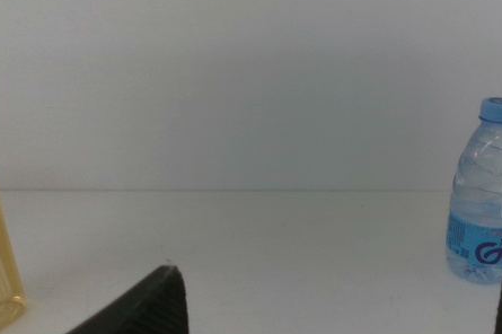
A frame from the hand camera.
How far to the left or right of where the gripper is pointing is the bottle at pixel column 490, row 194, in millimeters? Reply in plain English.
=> To be in line with the bottle at pixel column 490, row 194, the fingertips should slide 141mm right.
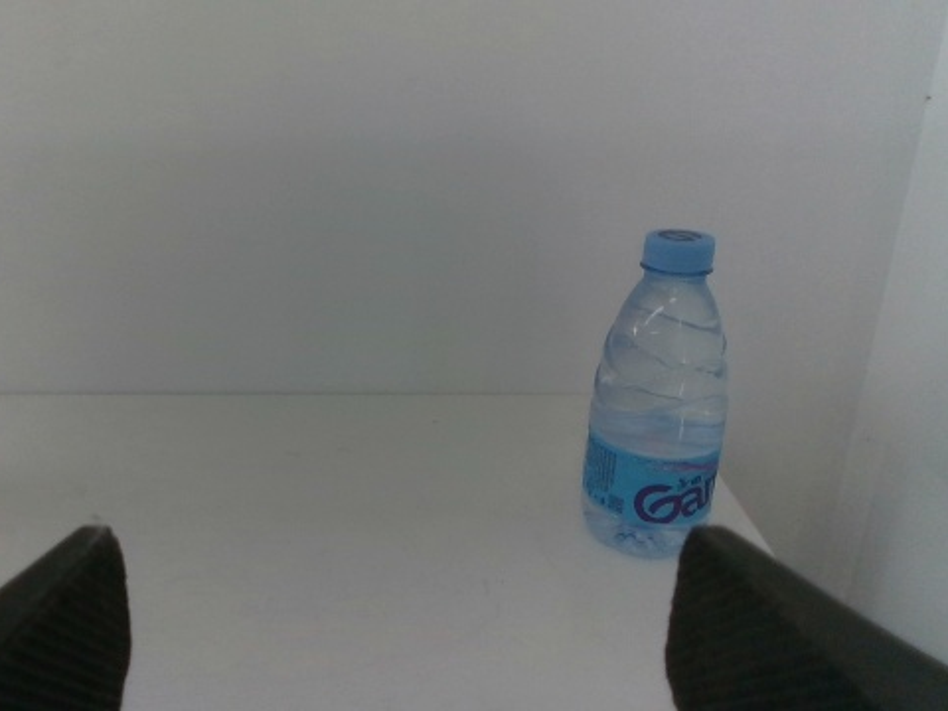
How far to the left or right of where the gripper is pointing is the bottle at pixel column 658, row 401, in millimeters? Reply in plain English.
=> To be in line with the bottle at pixel column 658, row 401, the fingertips should slide 141mm right.
